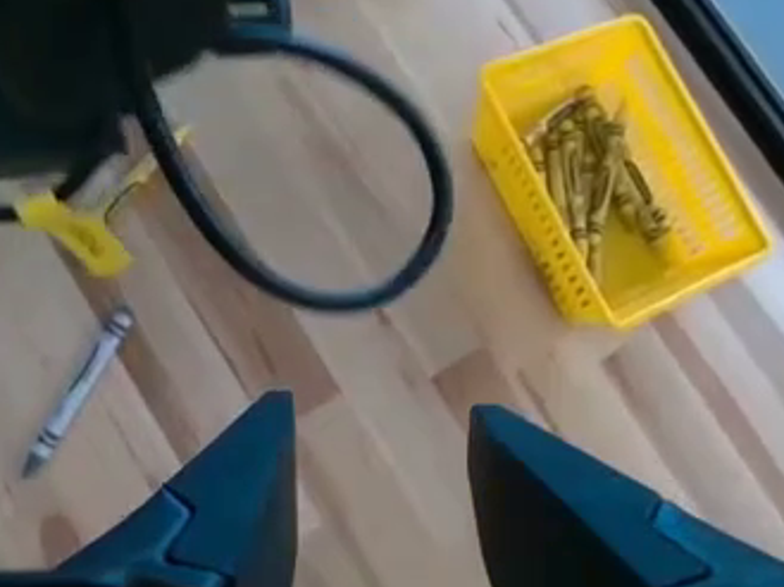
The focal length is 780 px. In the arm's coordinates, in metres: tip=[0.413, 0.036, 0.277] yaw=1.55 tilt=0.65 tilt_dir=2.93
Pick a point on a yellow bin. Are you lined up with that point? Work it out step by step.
Yellow bin: pixel (608, 58)
Spot straight below the gripper: (269, 495)
Offset right in the image ≈ 0.190 m
Offset up in the image ≈ 0.246 m
Image right, in the arm's axes = (cos(yaw), sin(yaw)) = (cos(1.55), sin(1.55)) = (0.021, 1.000)
Image up, in the arm's axes = (-sin(yaw), cos(yaw)) = (-1.000, 0.021)
Move = offset right · image right + offset up · image up = 0.190 · (0.021, 1.000) + 0.246 · (-1.000, 0.021) = (-0.242, 0.195) m
Target = tip + move = (0.413, 0.036) + (-0.242, 0.195) = (0.171, 0.231) m
Distance to move = √((-0.242)² + 0.195²) = 0.311 m
Lined up (within 0.02 m)? 0.311 ≥ 0.02, so no
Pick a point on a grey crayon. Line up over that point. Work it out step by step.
Grey crayon: pixel (115, 330)
Spot straight below the gripper: (269, 495)
Offset right in the image ≈ -0.079 m
Offset up in the image ≈ 0.078 m
Image right, in the arm's axes = (cos(yaw), sin(yaw)) = (cos(1.55), sin(1.55)) = (0.021, 1.000)
Image up, in the arm's axes = (-sin(yaw), cos(yaw)) = (-1.000, 0.021)
Move = offset right · image right + offset up · image up = -0.079 · (0.021, 1.000) + 0.078 · (-1.000, 0.021) = (-0.080, -0.077) m
Target = tip + move = (0.413, 0.036) + (-0.080, -0.077) = (0.333, -0.041) m
Distance to move = √((-0.080)² + (-0.077)²) = 0.111 m
Lined up already (within 0.02 m)? 0.111 ≥ 0.02, so no
